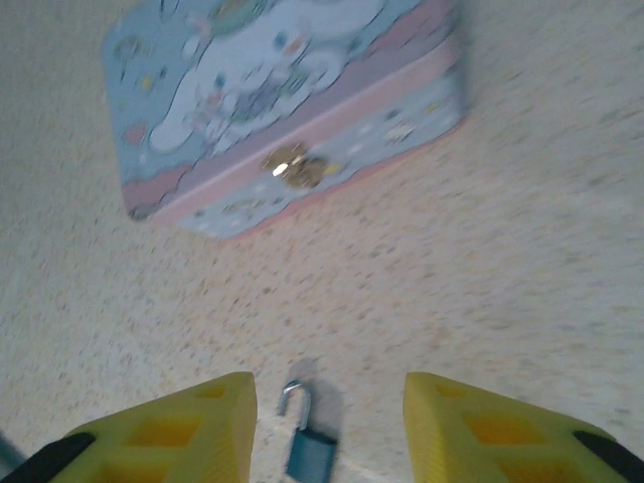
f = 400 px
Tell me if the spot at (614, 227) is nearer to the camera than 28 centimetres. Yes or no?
yes
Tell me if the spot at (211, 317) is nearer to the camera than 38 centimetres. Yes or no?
yes
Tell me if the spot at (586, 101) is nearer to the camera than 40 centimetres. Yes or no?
yes
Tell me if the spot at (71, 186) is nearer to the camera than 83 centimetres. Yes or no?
yes
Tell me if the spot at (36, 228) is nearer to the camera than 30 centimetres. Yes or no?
no
